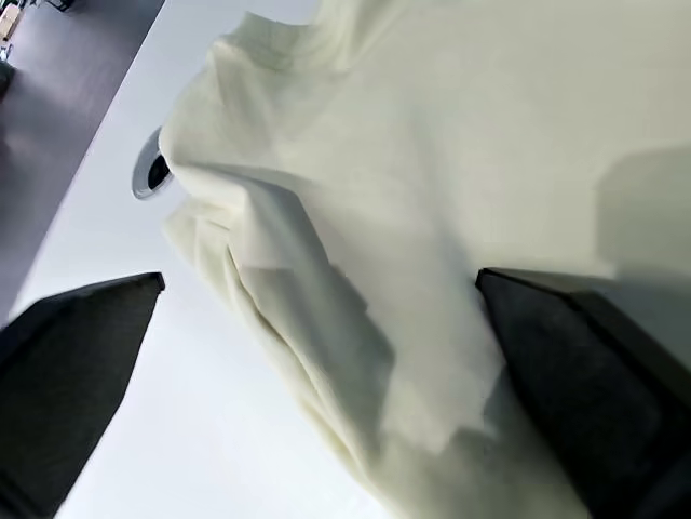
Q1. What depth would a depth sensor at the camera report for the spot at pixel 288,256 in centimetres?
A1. 11.2 cm

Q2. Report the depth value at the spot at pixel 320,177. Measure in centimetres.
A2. 13.8 cm

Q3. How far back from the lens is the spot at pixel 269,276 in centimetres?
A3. 11.0 cm

